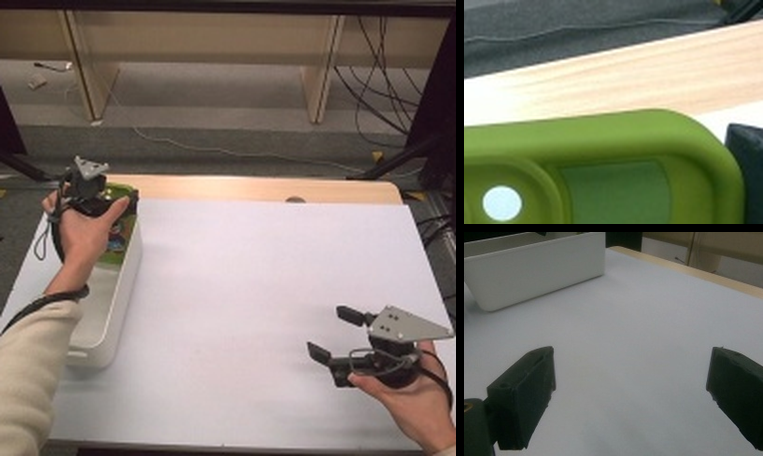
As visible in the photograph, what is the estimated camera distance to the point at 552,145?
7.7 cm

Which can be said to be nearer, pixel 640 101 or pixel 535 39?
pixel 640 101

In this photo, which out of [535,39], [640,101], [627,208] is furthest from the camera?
[535,39]

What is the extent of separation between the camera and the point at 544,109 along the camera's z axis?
0.326 metres

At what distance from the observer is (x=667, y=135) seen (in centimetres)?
8.2

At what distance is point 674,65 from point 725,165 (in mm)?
292

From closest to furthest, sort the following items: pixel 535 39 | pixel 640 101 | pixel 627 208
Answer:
pixel 627 208 → pixel 640 101 → pixel 535 39

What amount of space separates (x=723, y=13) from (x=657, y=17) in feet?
0.689

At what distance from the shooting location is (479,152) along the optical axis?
0.240 feet

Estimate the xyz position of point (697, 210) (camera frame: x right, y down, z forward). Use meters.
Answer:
(0.014, 0.017, 0.085)

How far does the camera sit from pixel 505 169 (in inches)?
2.96

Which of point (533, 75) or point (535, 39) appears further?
point (535, 39)

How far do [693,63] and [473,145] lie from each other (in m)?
0.316

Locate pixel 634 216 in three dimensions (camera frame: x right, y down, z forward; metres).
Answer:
(0.003, 0.018, 0.083)

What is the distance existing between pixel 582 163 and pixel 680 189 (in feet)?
0.058

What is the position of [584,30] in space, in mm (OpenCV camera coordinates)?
(-94, -254, 1476)

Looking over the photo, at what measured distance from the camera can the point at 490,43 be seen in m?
1.397

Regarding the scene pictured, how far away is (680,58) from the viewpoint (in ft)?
1.242

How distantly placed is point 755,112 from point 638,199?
9.73 inches

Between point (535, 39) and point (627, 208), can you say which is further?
point (535, 39)

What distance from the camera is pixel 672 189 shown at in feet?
0.274

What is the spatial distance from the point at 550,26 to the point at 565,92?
3.875 feet

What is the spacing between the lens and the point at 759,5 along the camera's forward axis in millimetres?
1431
